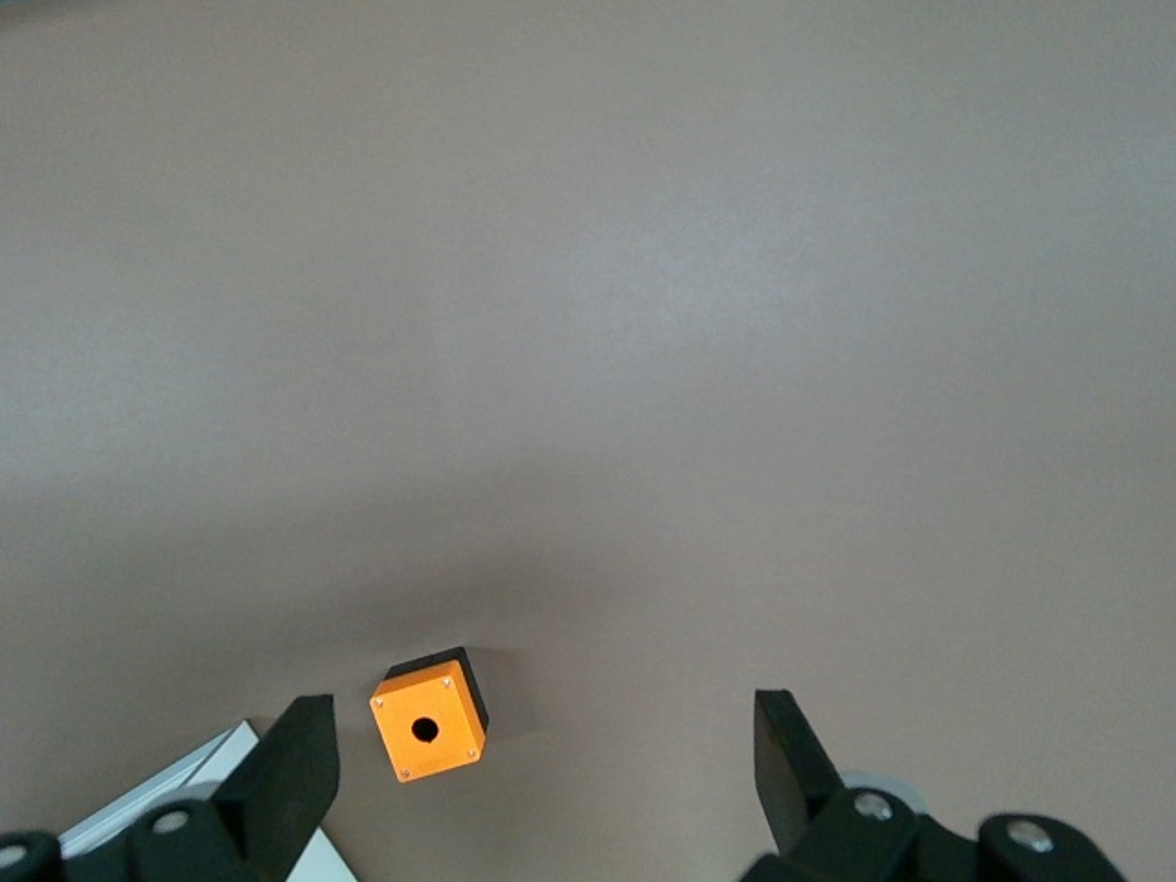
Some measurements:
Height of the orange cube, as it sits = 5.8 cm
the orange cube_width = 8.7 cm
